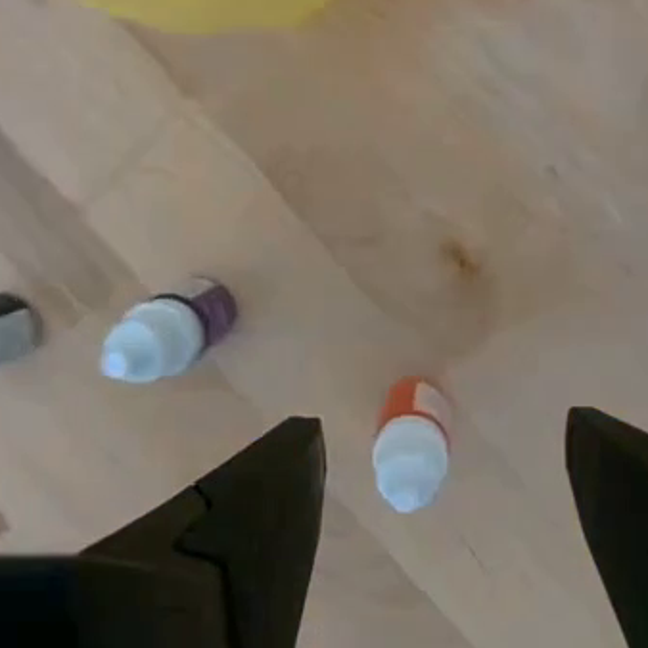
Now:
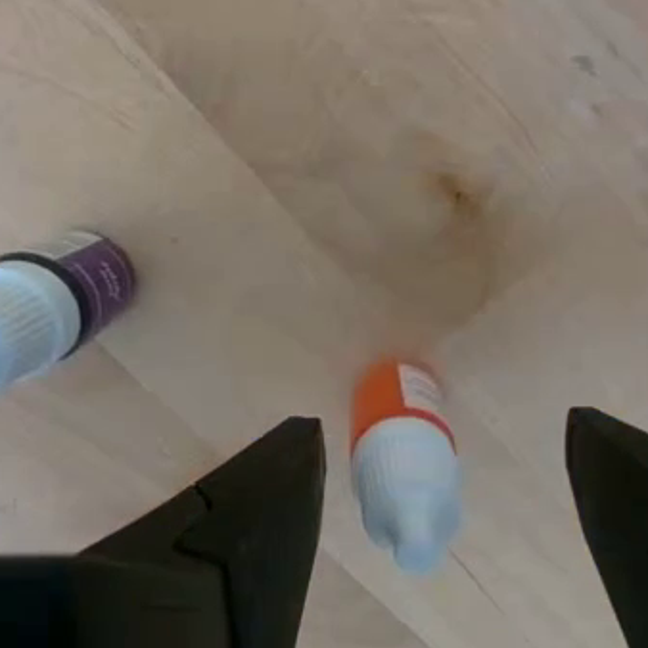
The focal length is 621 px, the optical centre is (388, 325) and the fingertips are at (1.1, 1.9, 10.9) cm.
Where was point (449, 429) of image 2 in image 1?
[445, 430]
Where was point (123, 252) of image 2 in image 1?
[230, 294]
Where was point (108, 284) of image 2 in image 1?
[221, 316]
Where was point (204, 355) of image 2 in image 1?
[280, 369]
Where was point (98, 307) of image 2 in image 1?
[213, 332]
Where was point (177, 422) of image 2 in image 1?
[258, 417]
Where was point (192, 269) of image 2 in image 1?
[277, 306]
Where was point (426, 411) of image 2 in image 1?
[431, 412]
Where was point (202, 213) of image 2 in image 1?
[284, 269]
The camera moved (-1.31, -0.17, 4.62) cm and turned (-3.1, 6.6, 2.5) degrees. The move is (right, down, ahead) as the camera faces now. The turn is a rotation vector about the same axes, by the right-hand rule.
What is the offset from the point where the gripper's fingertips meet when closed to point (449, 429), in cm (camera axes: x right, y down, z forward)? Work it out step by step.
Match in image 1: (445, 430)
Lens distortion: small
Corrected for the turn = (445, 430) rotated by (3.1, -6.6, -2.5) degrees = (377, 394)
Disparity in x = 377 − 449 = -72 px
Pixels from centre = 377 − 388 = -11 px
Depth = (focal length × move right − pixels from centre × move ahead) / disparity = (621 × (-1.31) − (-11) × 4.62) / (-72) = (-813.51 − (-50.82)) / (-72) = -762.69 / (-72) = 10.6 cm
Right of the camera = (x − centre x) × depth / focal length = (449 − 388) × 10.6 / 621 = 1.0 cm
Down from the camera = (y − centre y) × depth / focal length = (429 − 325) × 10.6 / 621 = 1.8 cm
Offset = (right, down, depth) − fingertips = (1.0, 1.8, 10.6) − (1.1, 1.9, 10.9) = (-0.1, -0.1, -0.3) cm
Between the fingers? yes
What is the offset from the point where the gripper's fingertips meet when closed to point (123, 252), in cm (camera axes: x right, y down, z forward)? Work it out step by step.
Match in image 1: (230, 294)
Lens distortion: small
Corrected for the turn = (230, 294) rotated by (3.1, -6.6, -2.5) degrees = (148, 267)
Disparity in x = 148 − 123 = 25 px
Pixels from centre = 148 − 388 = -240 px
Depth = (focal length × move right − pixels from centre × move ahead) / disparity = (621 × (-1.31) − (-240) × 4.62) / 25 = (-813.51 − (-1108.8)) / 25 = 295.29 / 25 = 11.8 cm
Right of the camera = (x − centre x) × depth / focal length = (123 − 388) × 11.8 / 621 = -5.0 cm
Down from the camera = (y − centre y) × depth / focal length = (252 − 325) × 11.8 / 621 = -1.4 cm
Offset = (right, down, depth) − fingertips = (-5.0, -1.4, 11.8) − (1.1, 1.9, 10.9) = (-6.1, -3.3, 0.9) cm
Between the fingers? no
